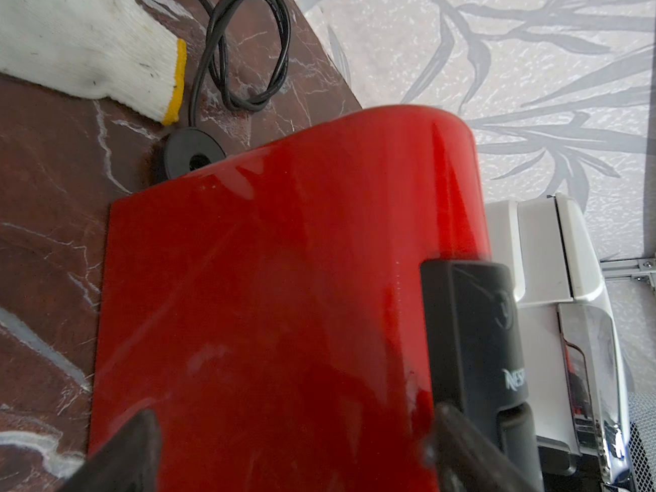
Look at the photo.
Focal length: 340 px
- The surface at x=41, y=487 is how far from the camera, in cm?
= 15.9
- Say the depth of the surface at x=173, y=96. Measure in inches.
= 9.2
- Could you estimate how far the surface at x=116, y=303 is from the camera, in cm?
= 18.1
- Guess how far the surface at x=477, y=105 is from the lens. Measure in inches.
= 22.1
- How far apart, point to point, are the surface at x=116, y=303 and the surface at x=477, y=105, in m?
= 0.574
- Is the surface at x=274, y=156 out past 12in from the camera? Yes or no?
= no
